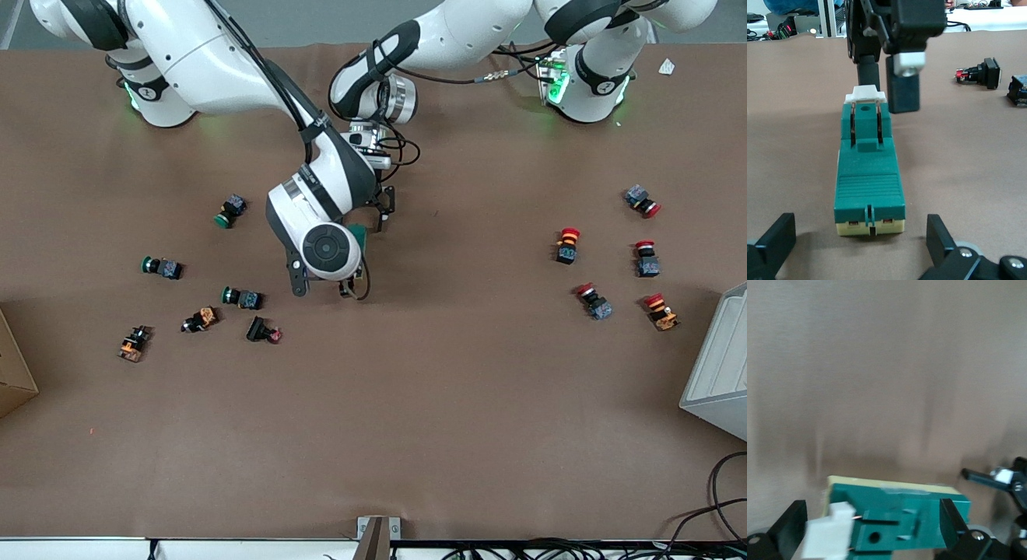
Q: How far does the load switch seen at <868, 169> lie from the point of view of this shot? No need to be exact.
A: That's 16 cm.
Q: How far does the spot at pixel <941, 61> lie from the point of view of this shot? No need to be exact.
A: That's 46 cm.
Q: How far does the spot at pixel <1006, 217> lie from the point of view of this shot? No need to be exact.
A: That's 16 cm.
Q: How far does the spot at pixel <854, 41> lie from the point of view of this shot? No need to be exact.
A: That's 22 cm.
